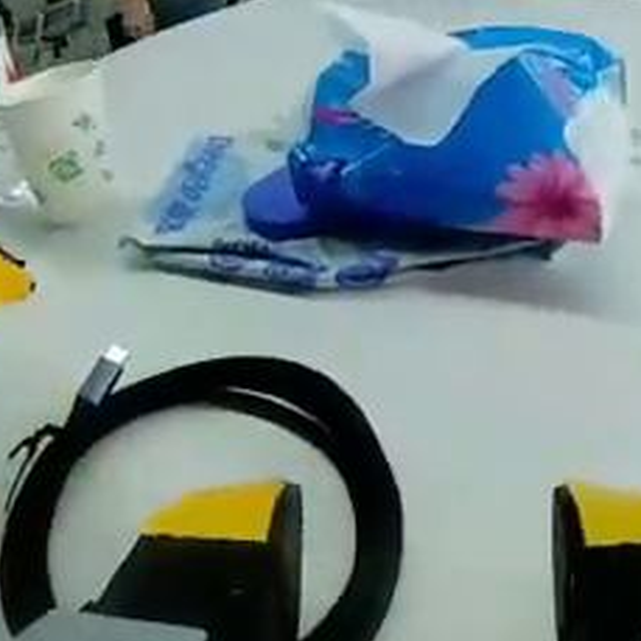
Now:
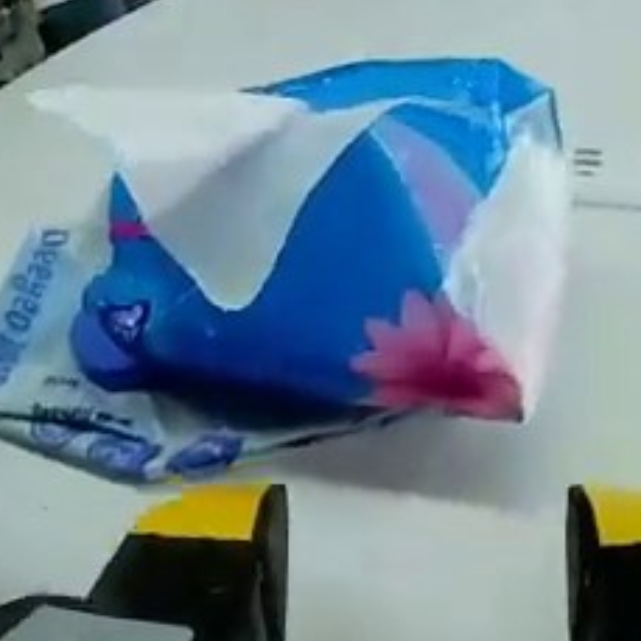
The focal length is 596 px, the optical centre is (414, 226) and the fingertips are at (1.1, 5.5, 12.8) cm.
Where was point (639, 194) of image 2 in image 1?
out of view
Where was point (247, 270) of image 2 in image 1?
[436, 125]
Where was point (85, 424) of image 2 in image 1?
[262, 253]
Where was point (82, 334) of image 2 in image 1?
[259, 196]
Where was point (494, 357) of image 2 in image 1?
[588, 189]
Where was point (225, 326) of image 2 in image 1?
[409, 167]
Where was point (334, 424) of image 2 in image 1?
[466, 251]
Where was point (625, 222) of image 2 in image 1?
out of view
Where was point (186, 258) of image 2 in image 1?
[387, 123]
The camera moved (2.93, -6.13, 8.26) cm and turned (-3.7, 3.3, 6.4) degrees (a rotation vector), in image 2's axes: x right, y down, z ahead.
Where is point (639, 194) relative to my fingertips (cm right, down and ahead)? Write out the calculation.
Match in image 1: out of view, so can't triangulate
Depth ≈ 25.2 cm
Right of the camera ≈ 10.0 cm
Down from the camera ≈ -1.4 cm
From the fingertips = (right, down, depth) - fingertips = (10.0, -1.4, 25.2) - (1.1, 5.5, 12.8) = (8.9, -6.9, 12.4) cm
Is that point where the fingertips would close? no
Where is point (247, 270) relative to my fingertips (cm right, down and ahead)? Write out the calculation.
Match in image 1: (436, 125)
Lens distortion: small
Corrected for the turn = (436, 125) rotated by (3.7, -3.3, -6.4) degrees = (388, 85)
Disparity in y = 85 - 270 = -185 px
Pixels from centre = 85 - 226 = -141 px
Depth = (focal length * move down - pixels from centre * move ahead) / disparity = (596 * (-6.13) - (-141) * 8.26) / (-185) = (-3653.48 - (-1164.66)) / (-185) = -2488.82 / (-185) = 13.5 cm
Right of the camera = (x - centre x) * depth / focal length = (247 - 414) * 13.5 / 596 = -3.8 cm
Down from the camera = (y - centre y) * depth / focal length = (270 - 226) * 13.5 / 596 = 1.0 cm
From the fingertips = (right, down, depth) - fingertips = (-3.8, 1.0, 13.5) - (1.1, 5.5, 12.8) = (-4.9, -4.5, 0.7) cm
Is that point where the fingertips would close? no
